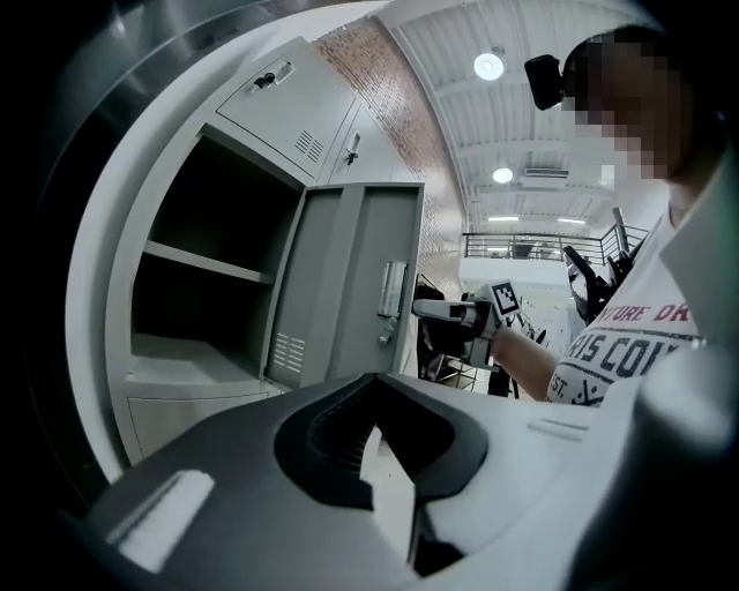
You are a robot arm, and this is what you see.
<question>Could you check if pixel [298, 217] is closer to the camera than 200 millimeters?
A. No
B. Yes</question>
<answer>A. No</answer>
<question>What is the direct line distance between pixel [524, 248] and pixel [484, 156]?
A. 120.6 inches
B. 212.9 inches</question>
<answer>A. 120.6 inches</answer>
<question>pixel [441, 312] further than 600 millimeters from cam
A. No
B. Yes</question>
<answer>A. No</answer>
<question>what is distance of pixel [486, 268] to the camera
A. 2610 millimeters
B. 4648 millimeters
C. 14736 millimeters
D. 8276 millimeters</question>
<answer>B. 4648 millimeters</answer>
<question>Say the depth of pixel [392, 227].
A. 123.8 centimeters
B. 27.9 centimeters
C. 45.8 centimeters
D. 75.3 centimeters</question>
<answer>B. 27.9 centimeters</answer>
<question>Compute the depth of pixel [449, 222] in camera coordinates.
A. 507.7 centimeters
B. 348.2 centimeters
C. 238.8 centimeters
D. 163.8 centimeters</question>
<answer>B. 348.2 centimeters</answer>
